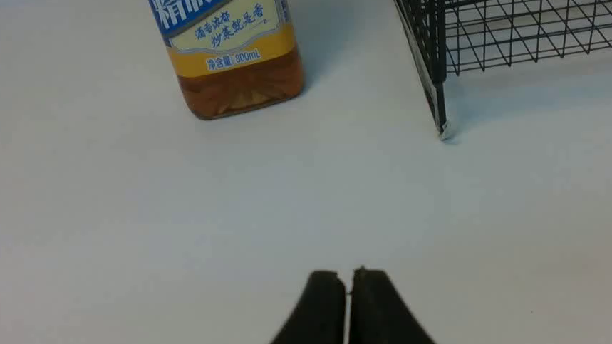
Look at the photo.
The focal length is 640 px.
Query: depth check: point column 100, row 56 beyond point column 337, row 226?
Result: yep
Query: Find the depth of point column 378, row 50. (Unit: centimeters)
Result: 42.5
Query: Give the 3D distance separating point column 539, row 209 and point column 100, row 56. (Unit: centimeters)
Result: 33.0
